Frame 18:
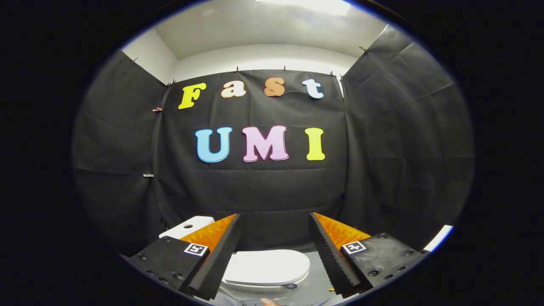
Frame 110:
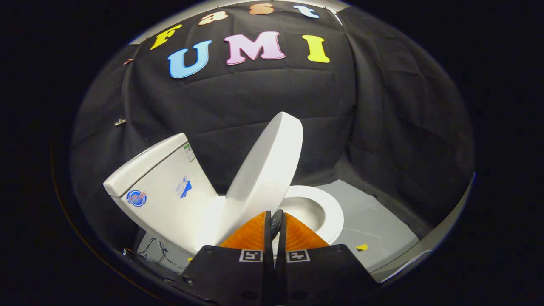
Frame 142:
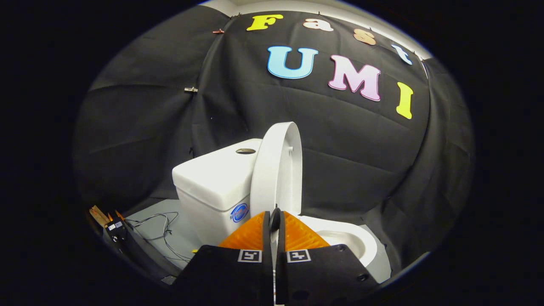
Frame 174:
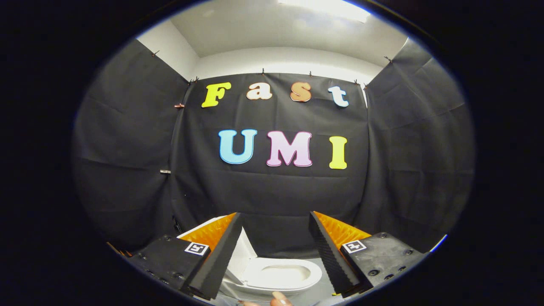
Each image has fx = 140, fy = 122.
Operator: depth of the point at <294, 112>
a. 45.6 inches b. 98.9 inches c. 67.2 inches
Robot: a
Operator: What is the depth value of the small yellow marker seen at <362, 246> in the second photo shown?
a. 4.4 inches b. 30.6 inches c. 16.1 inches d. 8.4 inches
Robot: c
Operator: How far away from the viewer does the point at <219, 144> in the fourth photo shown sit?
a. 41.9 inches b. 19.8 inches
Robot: a
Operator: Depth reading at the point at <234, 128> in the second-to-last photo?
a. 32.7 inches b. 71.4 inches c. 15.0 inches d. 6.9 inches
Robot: a
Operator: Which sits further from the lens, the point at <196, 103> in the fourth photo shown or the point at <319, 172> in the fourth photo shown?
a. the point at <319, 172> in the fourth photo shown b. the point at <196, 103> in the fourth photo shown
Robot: b
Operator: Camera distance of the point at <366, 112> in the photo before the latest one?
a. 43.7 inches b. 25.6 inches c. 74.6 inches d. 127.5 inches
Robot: b
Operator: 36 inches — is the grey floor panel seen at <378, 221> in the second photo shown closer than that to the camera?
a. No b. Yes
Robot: b
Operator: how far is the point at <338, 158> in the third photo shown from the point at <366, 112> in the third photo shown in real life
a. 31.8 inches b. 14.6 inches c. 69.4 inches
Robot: b
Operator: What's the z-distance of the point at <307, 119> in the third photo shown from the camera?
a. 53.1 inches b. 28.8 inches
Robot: b
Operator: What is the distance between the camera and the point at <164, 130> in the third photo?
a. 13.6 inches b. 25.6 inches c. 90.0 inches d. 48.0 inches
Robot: b
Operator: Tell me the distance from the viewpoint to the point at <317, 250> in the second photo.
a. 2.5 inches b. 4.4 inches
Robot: a
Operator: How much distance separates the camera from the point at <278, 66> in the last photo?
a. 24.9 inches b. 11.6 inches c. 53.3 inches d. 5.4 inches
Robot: c
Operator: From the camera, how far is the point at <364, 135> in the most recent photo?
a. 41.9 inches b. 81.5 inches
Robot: a
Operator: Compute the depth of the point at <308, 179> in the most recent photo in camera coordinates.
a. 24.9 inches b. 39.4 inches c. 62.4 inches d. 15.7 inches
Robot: b
